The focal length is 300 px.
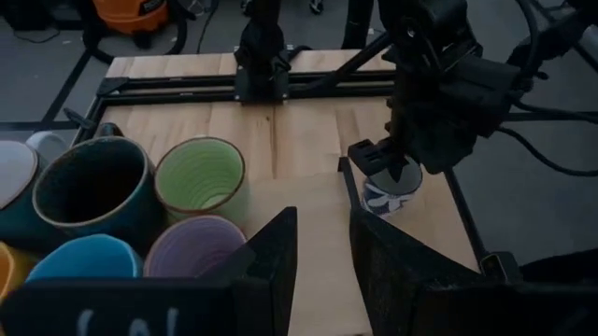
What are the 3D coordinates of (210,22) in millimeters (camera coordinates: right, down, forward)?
(-723, -1187, 2403)

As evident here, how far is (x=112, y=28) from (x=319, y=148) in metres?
2.49

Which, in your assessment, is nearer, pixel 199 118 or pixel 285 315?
pixel 285 315

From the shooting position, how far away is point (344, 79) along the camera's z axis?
0.73 meters

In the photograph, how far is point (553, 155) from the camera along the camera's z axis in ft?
5.64

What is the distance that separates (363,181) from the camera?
0.48 metres

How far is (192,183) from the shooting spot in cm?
32.0

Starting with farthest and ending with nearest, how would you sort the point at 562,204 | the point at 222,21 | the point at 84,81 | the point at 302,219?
the point at 222,21 > the point at 84,81 > the point at 562,204 > the point at 302,219

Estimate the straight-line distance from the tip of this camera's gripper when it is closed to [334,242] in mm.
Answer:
266

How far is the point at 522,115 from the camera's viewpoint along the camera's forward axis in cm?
190.7

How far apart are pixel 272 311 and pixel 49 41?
3.24 metres

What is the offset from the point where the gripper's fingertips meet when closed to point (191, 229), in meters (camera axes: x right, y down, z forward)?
(-0.109, 0.033, 0.160)

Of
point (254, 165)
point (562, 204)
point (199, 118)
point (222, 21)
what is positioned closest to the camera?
point (254, 165)

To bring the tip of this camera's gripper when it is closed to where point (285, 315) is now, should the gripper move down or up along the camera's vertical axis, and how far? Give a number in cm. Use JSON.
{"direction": "down", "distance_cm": 1.9}

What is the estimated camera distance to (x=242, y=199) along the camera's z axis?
0.30 m

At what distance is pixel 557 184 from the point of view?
1.61 metres

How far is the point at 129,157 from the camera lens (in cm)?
31.7

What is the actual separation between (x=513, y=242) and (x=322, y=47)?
5.783 ft

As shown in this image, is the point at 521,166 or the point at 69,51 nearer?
the point at 521,166

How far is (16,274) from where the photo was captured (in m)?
0.24

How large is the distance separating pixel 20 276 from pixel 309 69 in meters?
0.68

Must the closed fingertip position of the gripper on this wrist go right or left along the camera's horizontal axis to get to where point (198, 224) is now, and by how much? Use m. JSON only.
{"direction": "left", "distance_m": 0.102}

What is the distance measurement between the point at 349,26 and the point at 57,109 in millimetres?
1949

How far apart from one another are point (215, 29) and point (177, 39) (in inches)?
11.98

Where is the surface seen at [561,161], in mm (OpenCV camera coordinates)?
(1477, -57, 1699)

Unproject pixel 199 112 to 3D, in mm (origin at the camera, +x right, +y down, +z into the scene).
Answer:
(-233, -134, 692)

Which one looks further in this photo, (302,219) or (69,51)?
(69,51)
